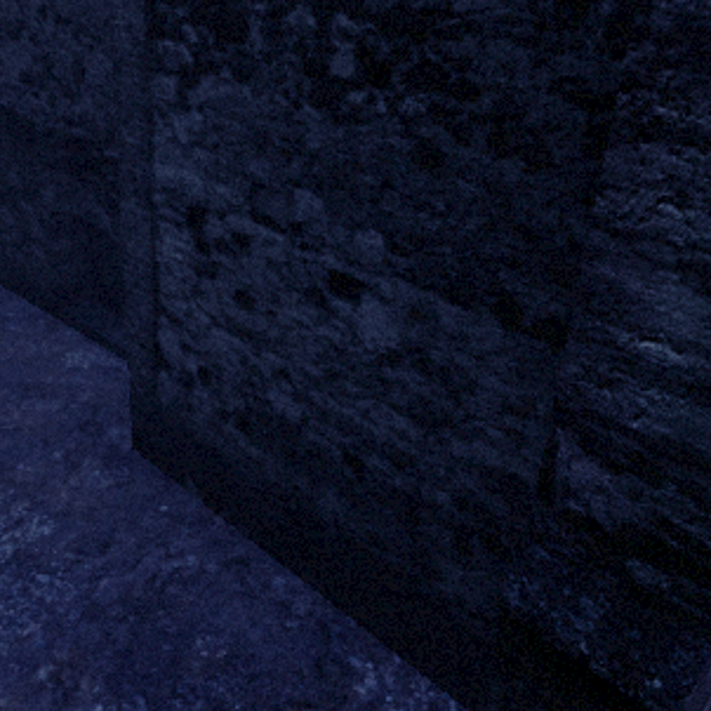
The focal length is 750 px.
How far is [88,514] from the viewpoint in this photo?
20.2 ft

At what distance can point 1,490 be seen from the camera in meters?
6.31

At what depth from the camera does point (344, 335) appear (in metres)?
4.57

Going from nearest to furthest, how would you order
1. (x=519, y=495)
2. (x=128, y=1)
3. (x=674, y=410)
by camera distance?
(x=674, y=410)
(x=519, y=495)
(x=128, y=1)

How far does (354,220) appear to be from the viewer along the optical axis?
418cm

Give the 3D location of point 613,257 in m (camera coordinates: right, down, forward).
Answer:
(0.75, -0.29, 2.20)

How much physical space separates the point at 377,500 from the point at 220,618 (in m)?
1.46

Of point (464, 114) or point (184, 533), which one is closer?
point (464, 114)

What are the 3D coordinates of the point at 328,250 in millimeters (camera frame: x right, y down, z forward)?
(-164, -633, 4400)

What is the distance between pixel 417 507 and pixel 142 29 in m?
3.58

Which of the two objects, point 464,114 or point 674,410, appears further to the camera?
point 464,114

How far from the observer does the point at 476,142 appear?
3.49 metres

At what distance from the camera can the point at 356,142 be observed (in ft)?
13.0

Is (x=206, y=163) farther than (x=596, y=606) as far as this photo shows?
Yes

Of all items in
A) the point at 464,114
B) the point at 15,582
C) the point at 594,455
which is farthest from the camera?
the point at 15,582

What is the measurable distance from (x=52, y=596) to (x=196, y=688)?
1.26 m

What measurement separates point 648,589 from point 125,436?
541cm

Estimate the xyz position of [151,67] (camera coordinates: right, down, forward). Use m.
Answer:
(-1.41, -1.99, 4.88)

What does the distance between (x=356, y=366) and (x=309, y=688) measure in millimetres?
2021

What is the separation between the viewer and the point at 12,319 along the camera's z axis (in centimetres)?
873

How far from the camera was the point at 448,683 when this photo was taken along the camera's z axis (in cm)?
506

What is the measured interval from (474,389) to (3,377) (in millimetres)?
5547

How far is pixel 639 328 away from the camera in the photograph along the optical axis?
2229 mm
